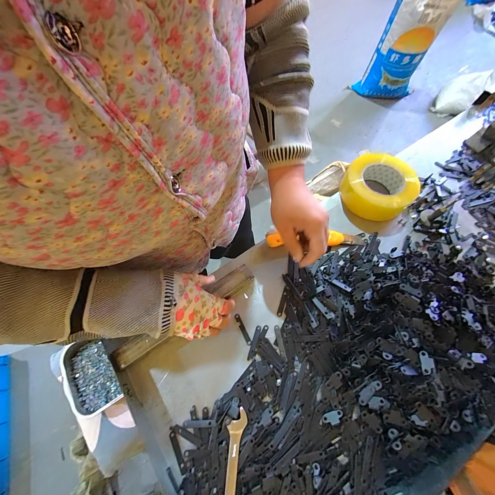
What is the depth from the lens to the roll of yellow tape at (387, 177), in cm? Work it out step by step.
Edge pixels: (339, 188), (420, 188)
True span parallel to the image plane ~ 16.2 cm
Span in the image = 420 - 339 = 81 px
Focal length ~ 220 px
Distance from the camera = focal length * true span / span in the image = 220 * 16.2 / 81 = 44.0 cm
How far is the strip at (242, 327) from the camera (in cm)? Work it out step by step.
Edge pixels: (235, 314), (250, 344)
True span parallel to the image plane ~ 5.6 cm
Span in the image = sqrt((250 - 235)**2 + (344 - 314)**2) = 34 px
Distance from the camera = focal length * true span / span in the image = 220 * 5.6 / 34 = 36.2 cm
